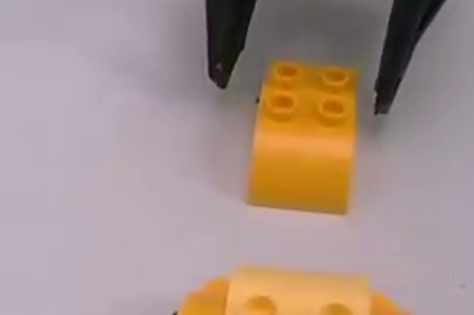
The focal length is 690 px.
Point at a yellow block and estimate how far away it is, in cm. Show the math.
Pixel: (305, 132)
Endpoints: (256, 131), (353, 142)
Size in the image = √((353 - 256)² + (142 - 131)²) = 98 px
Real size ≈ 3.0 cm
Distance from the camera = focal length × real size / size in the image = 690 × 3.0 / 98 = 21.1 cm
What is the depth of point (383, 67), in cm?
22.3
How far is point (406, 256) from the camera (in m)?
0.209
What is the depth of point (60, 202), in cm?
22.0
